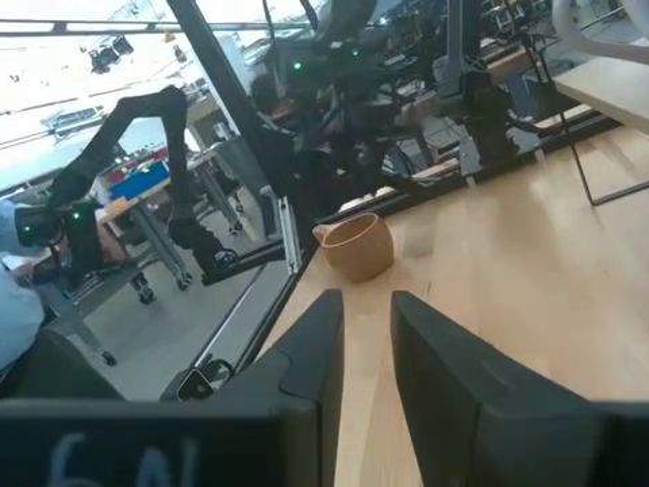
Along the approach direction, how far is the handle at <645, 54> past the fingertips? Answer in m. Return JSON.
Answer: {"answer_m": 0.174}
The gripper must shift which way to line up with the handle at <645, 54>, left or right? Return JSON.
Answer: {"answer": "right"}
